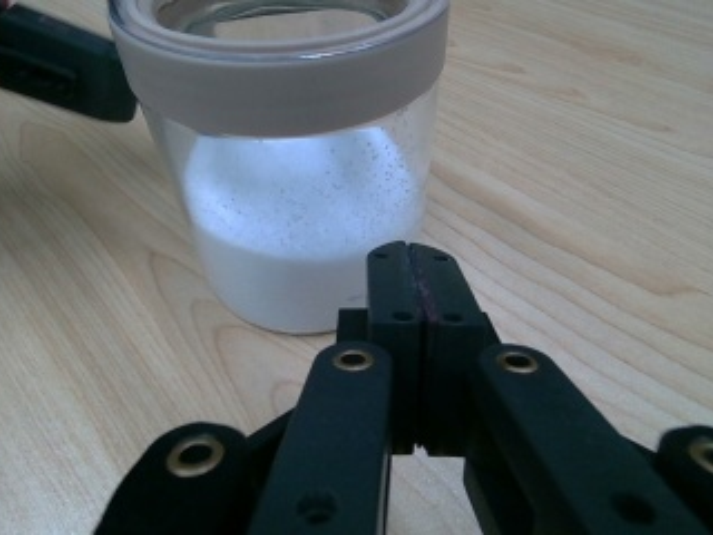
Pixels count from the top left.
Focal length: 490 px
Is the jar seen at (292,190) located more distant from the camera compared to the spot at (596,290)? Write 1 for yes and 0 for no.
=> 0
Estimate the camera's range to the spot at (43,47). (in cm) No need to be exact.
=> 15 centimeters
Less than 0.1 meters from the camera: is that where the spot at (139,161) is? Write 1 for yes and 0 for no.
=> 0
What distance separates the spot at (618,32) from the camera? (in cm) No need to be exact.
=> 31 centimeters
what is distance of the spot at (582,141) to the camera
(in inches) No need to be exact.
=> 9 inches
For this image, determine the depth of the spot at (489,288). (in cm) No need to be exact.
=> 17 centimeters
